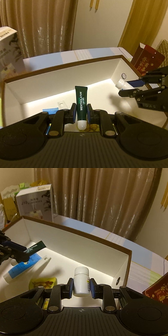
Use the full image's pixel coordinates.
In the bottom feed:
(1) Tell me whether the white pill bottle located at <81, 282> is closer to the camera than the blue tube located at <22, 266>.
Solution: yes
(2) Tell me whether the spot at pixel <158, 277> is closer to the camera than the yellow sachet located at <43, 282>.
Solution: no
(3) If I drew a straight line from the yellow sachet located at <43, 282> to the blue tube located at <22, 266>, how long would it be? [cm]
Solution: Best guess: 8.9 cm.
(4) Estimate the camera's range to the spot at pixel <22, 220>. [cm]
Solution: About 27.1 cm from the camera.
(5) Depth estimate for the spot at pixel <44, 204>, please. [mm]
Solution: I'd estimate 307 mm.
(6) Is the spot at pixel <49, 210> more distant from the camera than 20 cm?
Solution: yes
